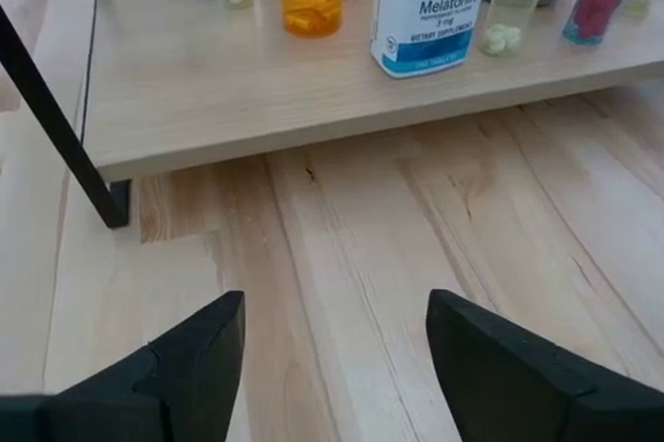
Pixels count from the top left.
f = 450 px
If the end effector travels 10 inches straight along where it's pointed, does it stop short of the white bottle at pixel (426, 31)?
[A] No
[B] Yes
A
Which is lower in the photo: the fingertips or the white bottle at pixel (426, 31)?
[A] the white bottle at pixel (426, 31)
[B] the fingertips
B
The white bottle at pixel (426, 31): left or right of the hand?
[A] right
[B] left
A
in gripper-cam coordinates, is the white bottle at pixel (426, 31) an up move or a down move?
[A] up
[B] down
A
